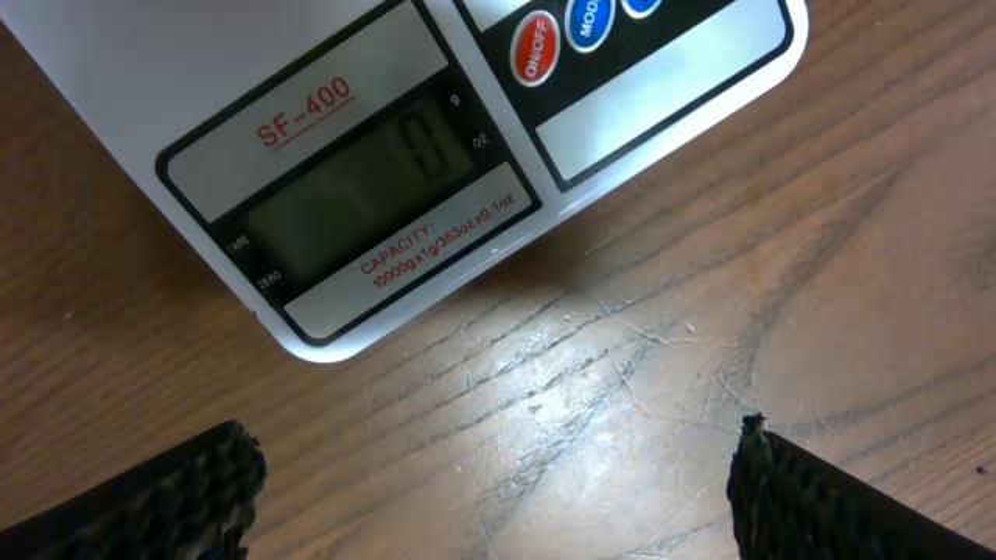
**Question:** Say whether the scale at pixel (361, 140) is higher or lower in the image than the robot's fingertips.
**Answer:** Higher

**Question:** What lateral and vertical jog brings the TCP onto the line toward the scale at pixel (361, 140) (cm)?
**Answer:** Left 3.0 centimetres, up 5.1 centimetres

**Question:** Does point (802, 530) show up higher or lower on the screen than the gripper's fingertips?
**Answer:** Lower

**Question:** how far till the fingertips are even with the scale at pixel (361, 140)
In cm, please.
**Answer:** Around 4.5 centimetres

